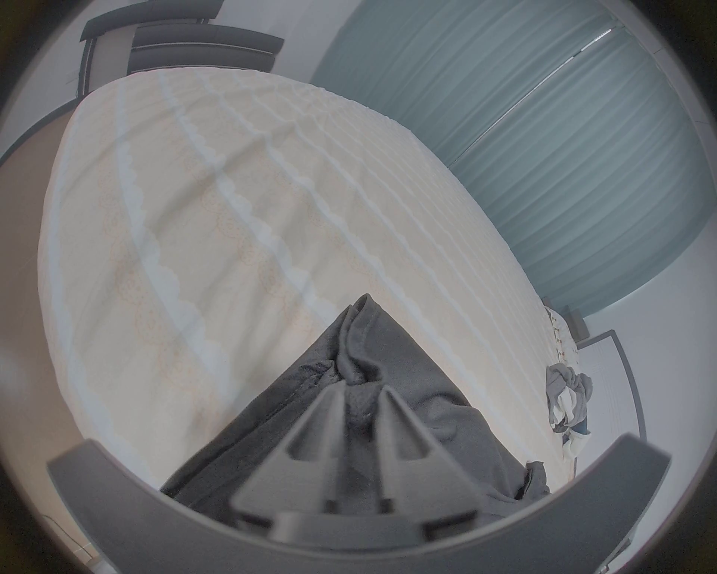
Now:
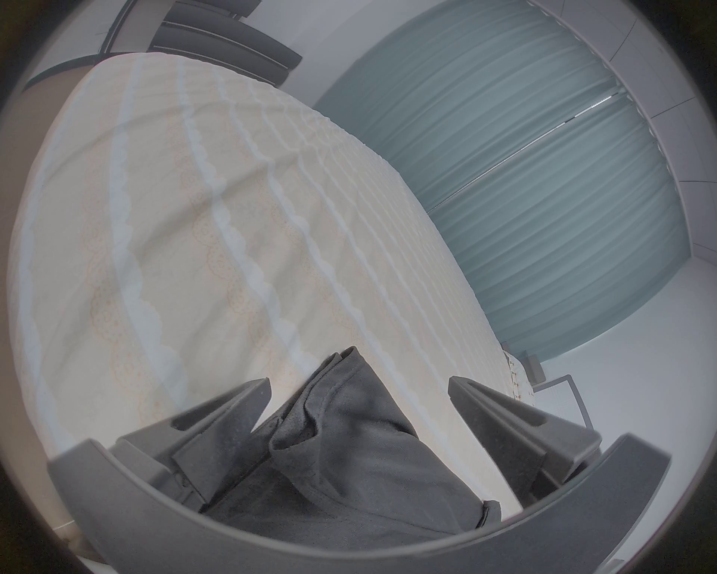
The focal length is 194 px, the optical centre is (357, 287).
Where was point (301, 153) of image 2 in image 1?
[298, 122]
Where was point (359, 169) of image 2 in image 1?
[364, 129]
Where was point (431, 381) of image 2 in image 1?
[464, 330]
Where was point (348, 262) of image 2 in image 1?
[360, 213]
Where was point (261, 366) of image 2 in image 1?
[276, 311]
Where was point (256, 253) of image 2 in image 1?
[263, 212]
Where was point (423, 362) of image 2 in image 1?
[454, 310]
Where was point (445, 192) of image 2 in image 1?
[463, 143]
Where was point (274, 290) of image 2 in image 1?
[283, 242]
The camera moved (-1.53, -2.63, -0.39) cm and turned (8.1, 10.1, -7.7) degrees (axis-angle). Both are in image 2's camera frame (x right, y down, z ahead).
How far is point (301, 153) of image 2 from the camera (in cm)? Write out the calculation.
Match in image 1: (298, 122)
Lens distortion: too large to triangulate
Estimated depth ~ 26.5 cm
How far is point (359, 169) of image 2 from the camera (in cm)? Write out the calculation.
Match in image 1: (364, 129)
Lens distortion: too large to triangulate
Estimated depth ~ 47.8 cm
